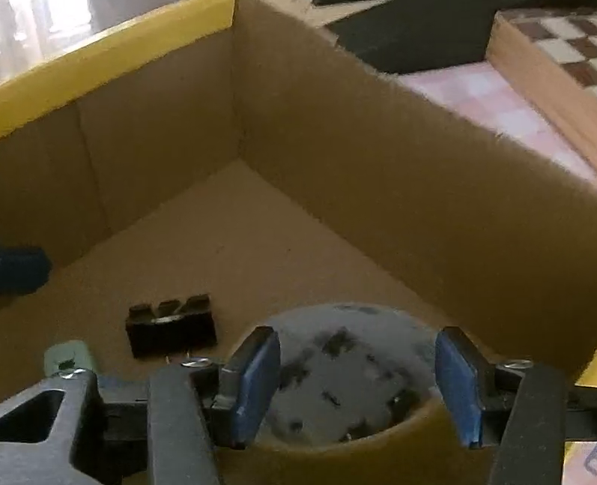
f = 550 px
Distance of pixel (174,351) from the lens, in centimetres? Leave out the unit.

25.4

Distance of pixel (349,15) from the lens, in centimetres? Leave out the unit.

43.4

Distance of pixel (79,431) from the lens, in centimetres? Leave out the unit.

7.2

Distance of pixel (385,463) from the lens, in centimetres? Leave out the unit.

16.8

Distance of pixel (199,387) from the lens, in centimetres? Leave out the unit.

9.9

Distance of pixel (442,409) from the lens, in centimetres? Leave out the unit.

17.1

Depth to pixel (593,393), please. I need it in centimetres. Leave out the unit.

8.5

